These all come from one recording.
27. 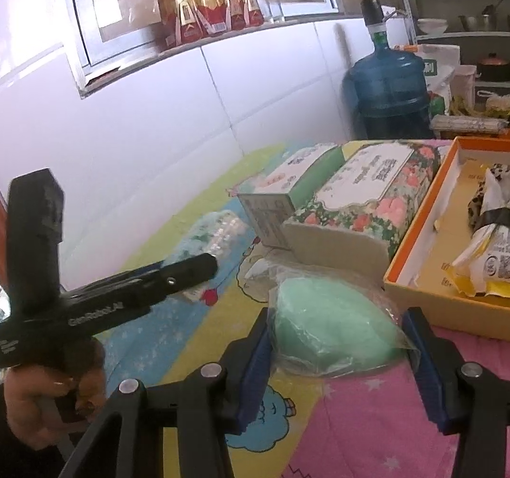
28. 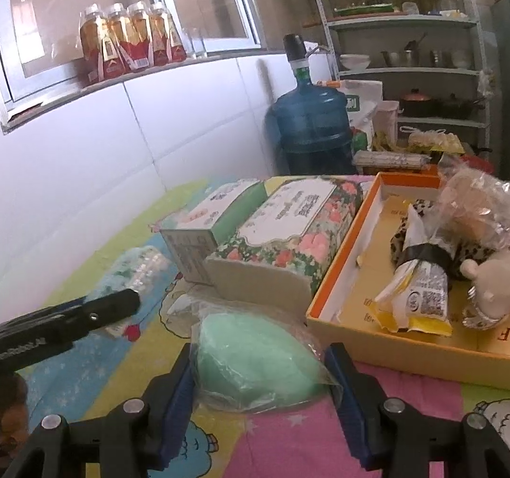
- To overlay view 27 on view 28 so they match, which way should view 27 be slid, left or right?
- left
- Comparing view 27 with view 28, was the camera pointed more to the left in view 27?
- yes
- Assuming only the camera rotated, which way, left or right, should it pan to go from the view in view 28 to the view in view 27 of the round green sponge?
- left
